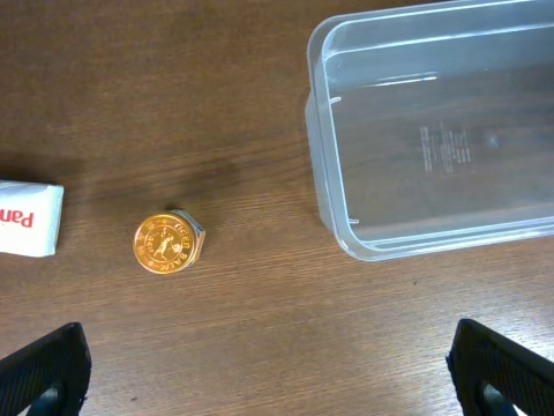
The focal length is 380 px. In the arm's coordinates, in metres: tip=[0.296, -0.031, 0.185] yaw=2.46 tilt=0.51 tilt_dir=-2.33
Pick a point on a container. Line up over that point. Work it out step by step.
Container: pixel (471, 131)
Where the gripper would land: (261, 265)
Error right in the image: about 0.171 m
Error up in the image: about 0.110 m
Image right, in the arm's axes = (cos(yaw), sin(yaw)) = (cos(2.46), sin(2.46)) = (-0.777, 0.630)
Image up, in the arm's axes = (-sin(yaw), cos(yaw)) = (-0.630, -0.777)
Move = error right * image right + error up * image up = 0.171 * (-0.777, 0.630) + 0.110 * (-0.630, -0.777) = (-0.202, 0.022) m
Goal = tip + move = (0.296, -0.031) + (-0.202, 0.022) = (0.094, -0.009) m
Distance to move = sqrt((-0.202)^2 + 0.022^2) = 0.203 m
Already lined up (within 0.02 m)? 0.203 >= 0.02, so no
